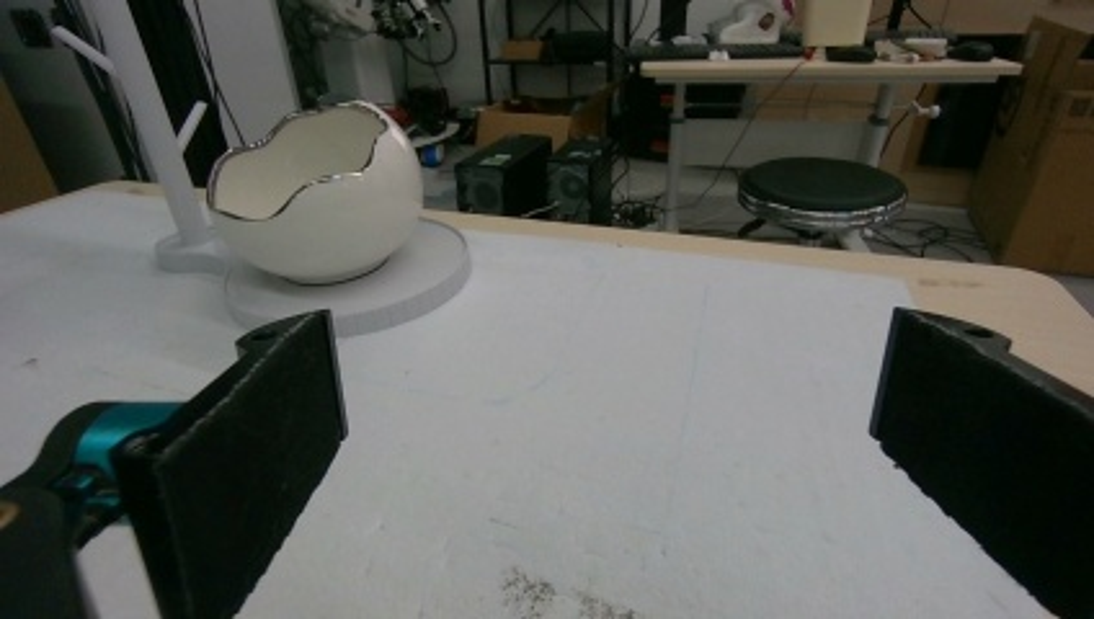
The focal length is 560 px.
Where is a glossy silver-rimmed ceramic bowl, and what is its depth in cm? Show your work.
Position in the image: (313, 189)
Endpoints: (232, 251), (411, 144)
Apparent size = √((411 − 232)² + (251 − 144)²) = 209 px
True size ≈ 12.6 cm
Depth = focal length × true size ÷ apparent size = 560 × 12.6 ÷ 209 = 33.8 cm
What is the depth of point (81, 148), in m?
1.996
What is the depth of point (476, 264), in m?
0.412
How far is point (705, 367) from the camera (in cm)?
29.6
